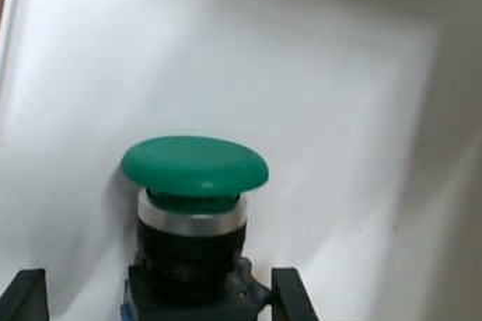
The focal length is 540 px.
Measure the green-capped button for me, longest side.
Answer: About 37 millimetres, I think.
